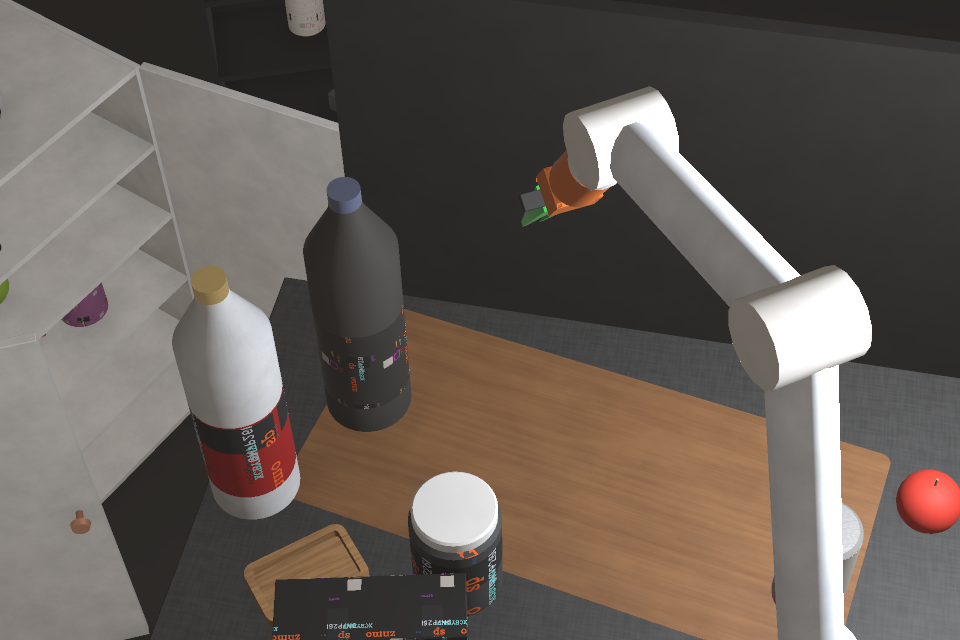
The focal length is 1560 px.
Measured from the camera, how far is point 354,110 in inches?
73.84

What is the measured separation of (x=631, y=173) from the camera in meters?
1.244

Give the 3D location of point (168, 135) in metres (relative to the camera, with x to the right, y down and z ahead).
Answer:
(-0.446, -0.264, 2.235)

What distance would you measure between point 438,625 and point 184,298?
4.312 feet

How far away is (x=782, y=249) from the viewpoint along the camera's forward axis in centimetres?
190.9

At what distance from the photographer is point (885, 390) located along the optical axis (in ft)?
5.289

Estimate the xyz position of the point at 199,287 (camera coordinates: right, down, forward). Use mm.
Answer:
(-235, -27, 1307)

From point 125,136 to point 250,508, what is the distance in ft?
3.054

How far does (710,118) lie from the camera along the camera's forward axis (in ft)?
5.801

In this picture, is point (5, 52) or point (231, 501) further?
point (5, 52)

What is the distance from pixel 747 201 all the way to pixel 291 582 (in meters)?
0.778

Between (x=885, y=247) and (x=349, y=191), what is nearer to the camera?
(x=349, y=191)

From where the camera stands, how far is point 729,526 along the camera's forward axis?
1513mm

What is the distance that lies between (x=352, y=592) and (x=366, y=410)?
242mm

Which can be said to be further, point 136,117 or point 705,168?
point 136,117

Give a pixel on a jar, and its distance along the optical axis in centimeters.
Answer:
(458, 534), 136.2 centimeters

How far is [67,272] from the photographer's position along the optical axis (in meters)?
2.302

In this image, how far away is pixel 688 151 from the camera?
1815mm
